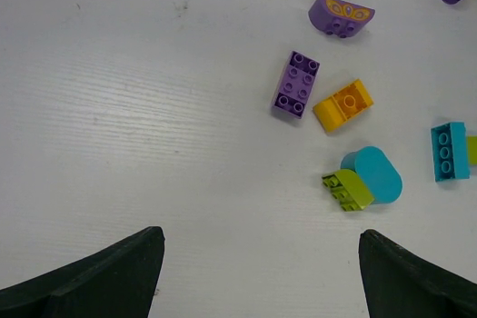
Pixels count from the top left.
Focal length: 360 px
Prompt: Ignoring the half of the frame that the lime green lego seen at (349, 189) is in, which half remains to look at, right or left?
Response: Left

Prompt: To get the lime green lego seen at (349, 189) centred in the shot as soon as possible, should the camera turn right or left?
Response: Right

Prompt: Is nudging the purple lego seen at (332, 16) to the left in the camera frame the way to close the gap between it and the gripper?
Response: Yes

